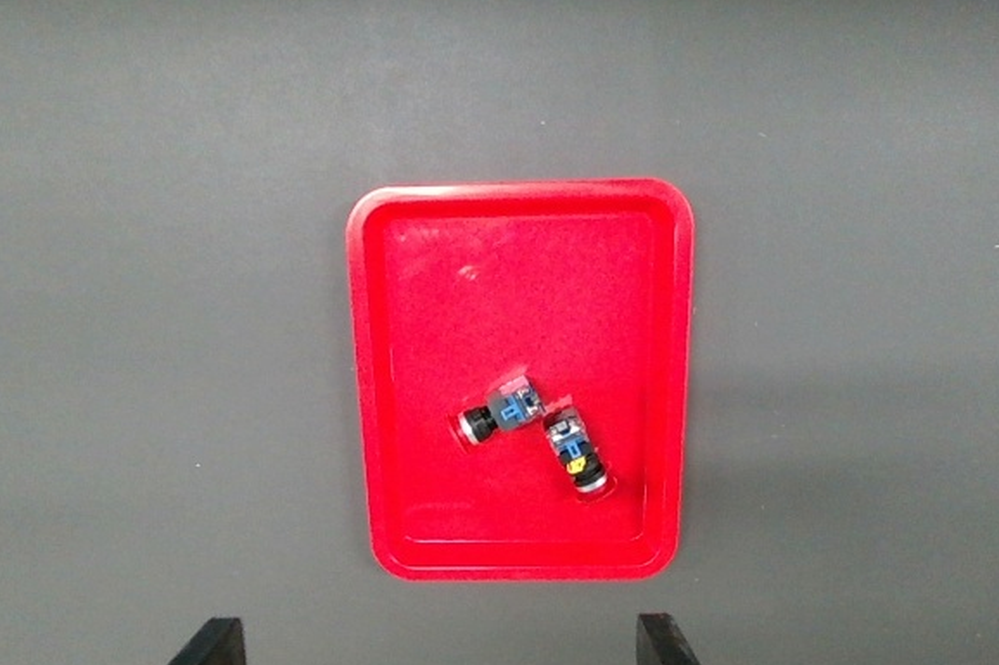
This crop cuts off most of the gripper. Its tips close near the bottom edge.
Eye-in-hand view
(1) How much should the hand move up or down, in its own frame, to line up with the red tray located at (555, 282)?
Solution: The gripper should go 12.9 cm up.
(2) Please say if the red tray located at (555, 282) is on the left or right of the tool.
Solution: I'd say right.
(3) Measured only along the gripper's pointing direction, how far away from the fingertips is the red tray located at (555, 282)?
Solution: Looks like 39.1 cm.
